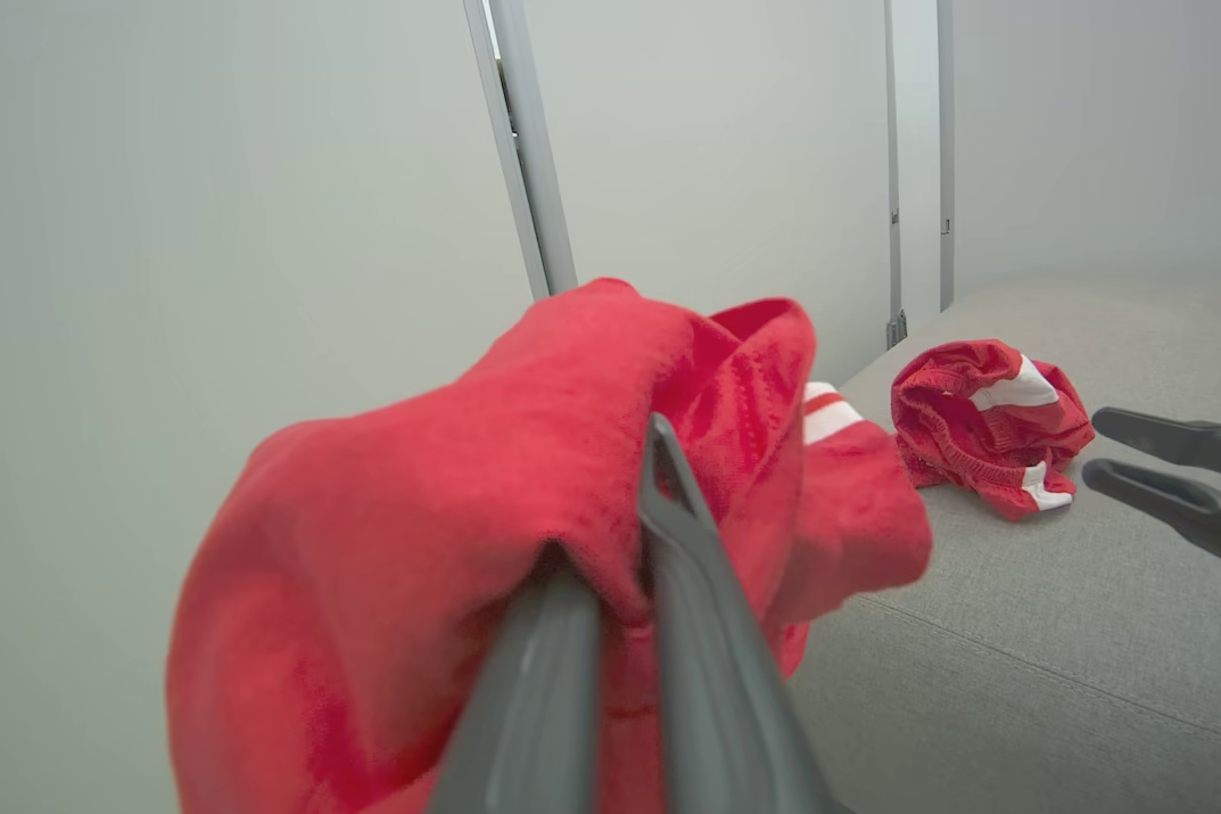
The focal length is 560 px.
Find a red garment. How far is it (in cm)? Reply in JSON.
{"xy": [990, 419], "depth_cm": 45.8}
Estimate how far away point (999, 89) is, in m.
1.26
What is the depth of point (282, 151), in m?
0.51
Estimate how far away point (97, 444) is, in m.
0.43
